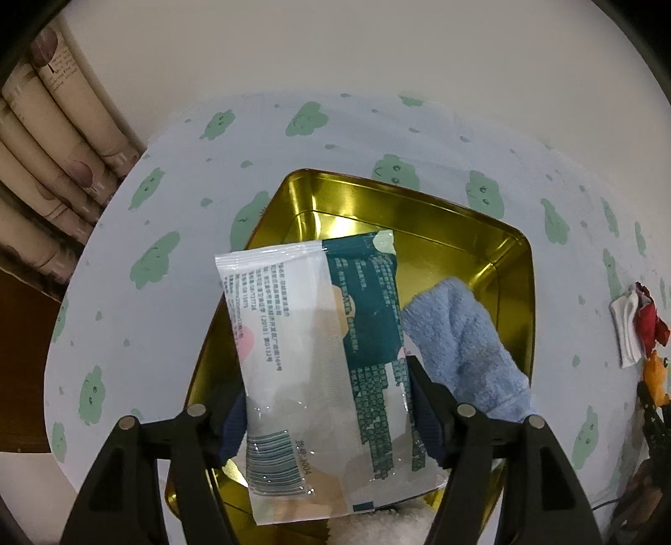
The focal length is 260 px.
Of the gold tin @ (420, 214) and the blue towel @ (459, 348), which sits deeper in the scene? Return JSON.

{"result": "gold tin"}

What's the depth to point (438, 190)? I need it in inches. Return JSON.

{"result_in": 8.2}

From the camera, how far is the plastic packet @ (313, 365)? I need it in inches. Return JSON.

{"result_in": 3.9}

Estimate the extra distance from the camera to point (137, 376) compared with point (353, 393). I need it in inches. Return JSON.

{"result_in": 2.5}

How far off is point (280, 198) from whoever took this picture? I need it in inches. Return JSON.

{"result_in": 6.1}

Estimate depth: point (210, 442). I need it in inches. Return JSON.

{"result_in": 2.5}

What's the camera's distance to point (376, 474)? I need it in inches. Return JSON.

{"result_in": 3.4}

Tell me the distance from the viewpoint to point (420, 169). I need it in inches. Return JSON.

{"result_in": 8.5}

